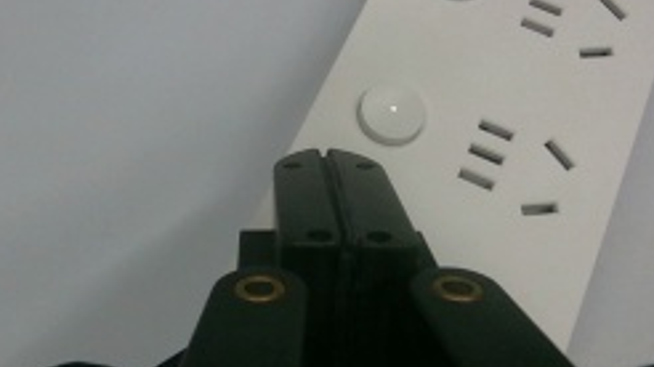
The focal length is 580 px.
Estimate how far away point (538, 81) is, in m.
0.131
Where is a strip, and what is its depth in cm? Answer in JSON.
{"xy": [517, 78], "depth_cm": 13.1}
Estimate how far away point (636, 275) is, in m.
0.147
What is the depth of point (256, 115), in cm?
16.3
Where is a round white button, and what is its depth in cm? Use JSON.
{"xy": [392, 113], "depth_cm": 12.7}
